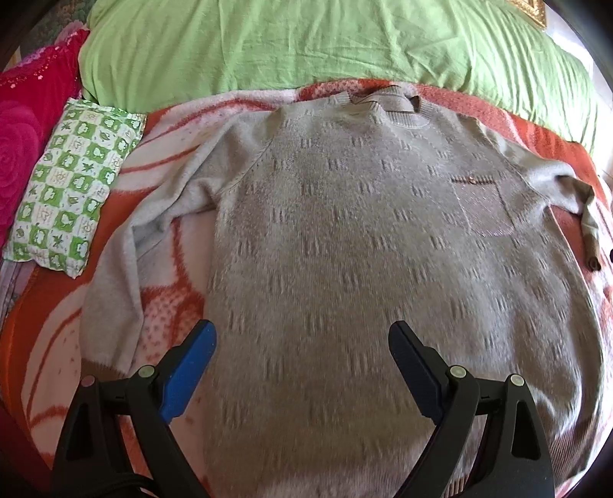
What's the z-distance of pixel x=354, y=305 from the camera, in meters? Approximately 0.172 metres.
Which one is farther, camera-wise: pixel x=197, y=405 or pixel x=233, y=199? Pixel x=233, y=199.
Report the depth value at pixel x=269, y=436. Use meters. Approximately 0.123 metres.
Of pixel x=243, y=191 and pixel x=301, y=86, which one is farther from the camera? Pixel x=301, y=86.
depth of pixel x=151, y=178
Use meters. Approximately 0.327 metres.
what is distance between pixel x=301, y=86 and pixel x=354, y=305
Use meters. Approximately 0.391 metres.
